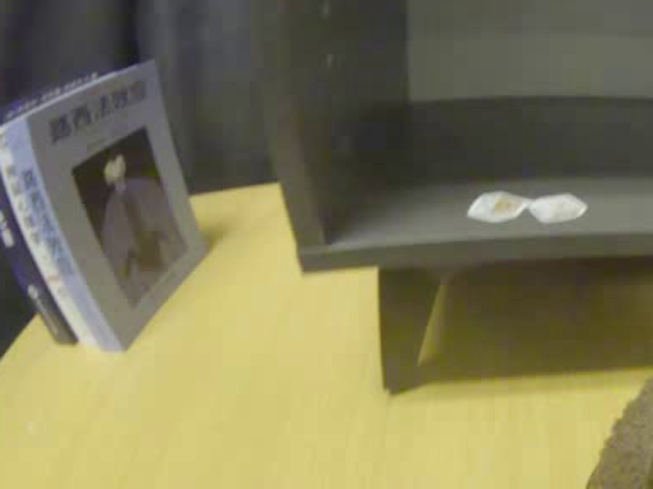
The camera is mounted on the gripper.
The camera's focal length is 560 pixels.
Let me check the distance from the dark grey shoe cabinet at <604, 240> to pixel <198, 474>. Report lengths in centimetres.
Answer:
27.5 cm
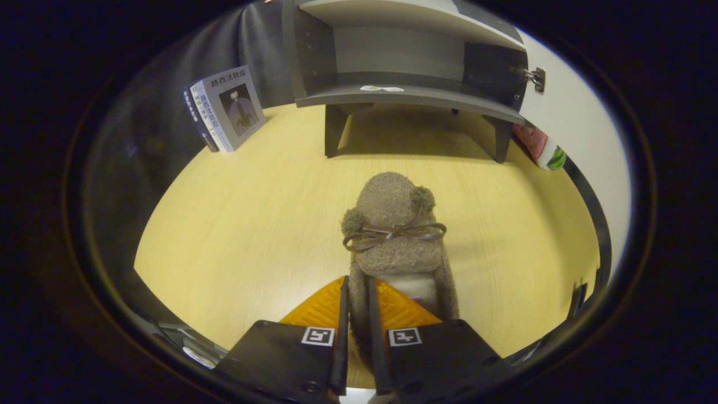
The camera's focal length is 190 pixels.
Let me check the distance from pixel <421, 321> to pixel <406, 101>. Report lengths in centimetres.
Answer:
24.5 cm
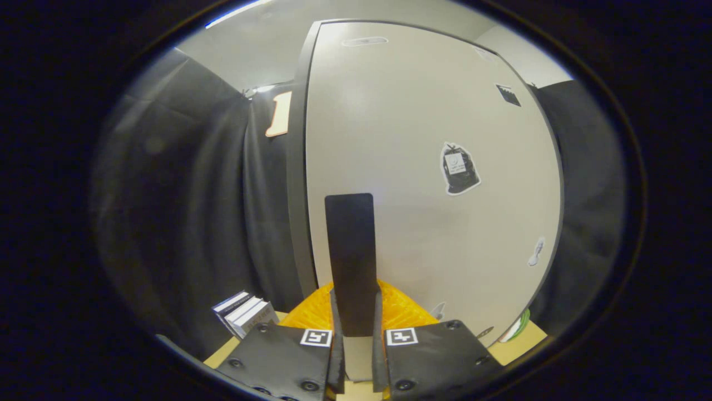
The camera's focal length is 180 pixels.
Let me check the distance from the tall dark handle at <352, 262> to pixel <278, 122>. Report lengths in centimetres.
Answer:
83.8 cm
